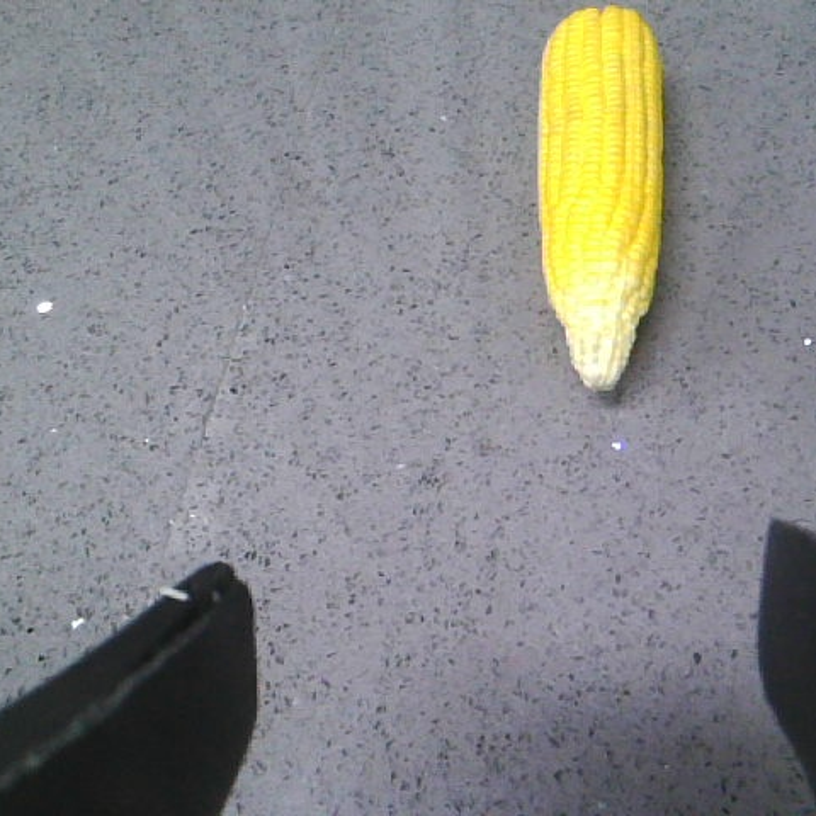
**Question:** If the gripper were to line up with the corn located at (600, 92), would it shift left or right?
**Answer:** right

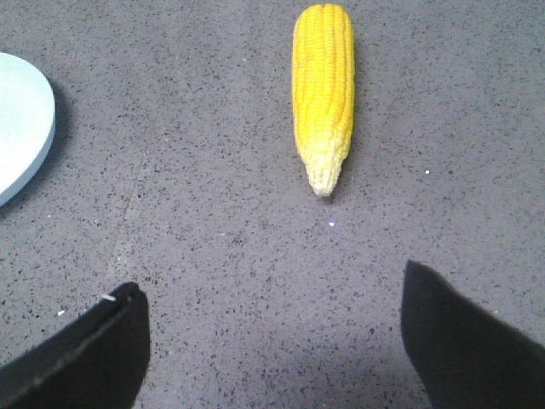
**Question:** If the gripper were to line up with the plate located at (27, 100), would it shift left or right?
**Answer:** left

